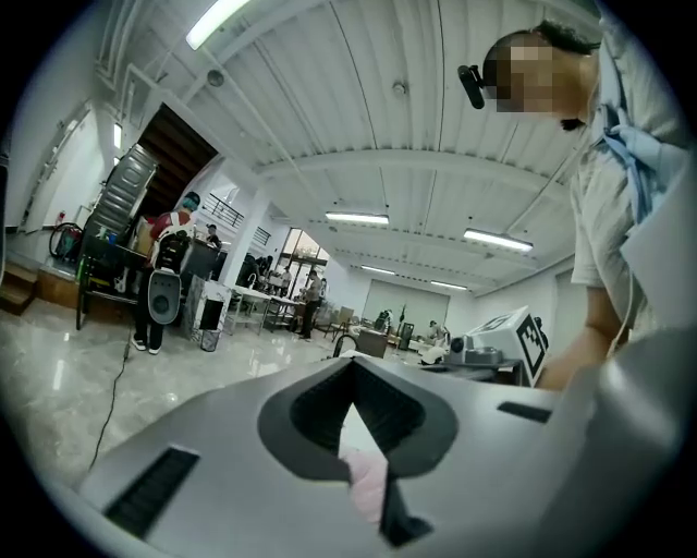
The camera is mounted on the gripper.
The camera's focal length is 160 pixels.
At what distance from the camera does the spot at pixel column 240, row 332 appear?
2605 millimetres

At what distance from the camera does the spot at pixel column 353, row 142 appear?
1703 millimetres

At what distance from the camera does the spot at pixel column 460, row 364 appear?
147 millimetres

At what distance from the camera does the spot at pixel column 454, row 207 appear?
2227 millimetres

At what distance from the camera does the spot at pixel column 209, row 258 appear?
2246 millimetres

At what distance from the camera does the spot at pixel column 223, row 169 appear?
2006 millimetres

